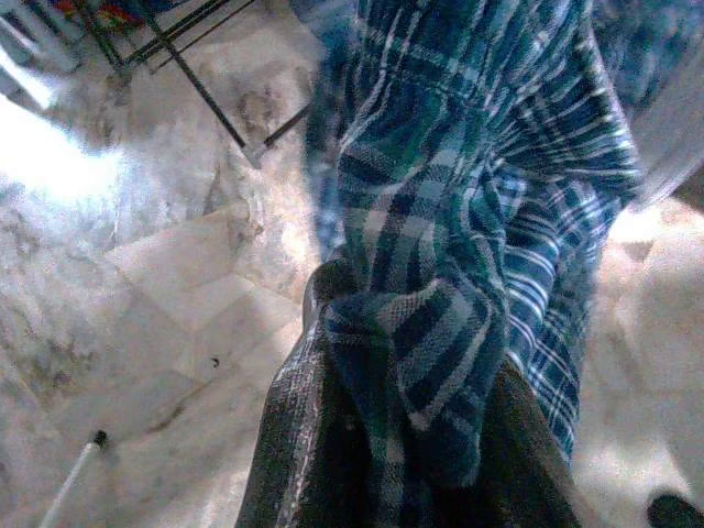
Along the viewing direction, how far away is the surface at (x=262, y=229) (centimeters)? No need to be exact. Answer: 102
Along the viewing direction, how far away is the surface at (x=426, y=248) (centimeters)? No need to be exact. Answer: 6
Along the viewing direction, how far away is the surface at (x=495, y=314) (centimeters)? No need to be exact. Answer: 6
Along the viewing direction, how far away is the surface at (x=607, y=439) (centimeters)? No need to be exact. Answer: 67
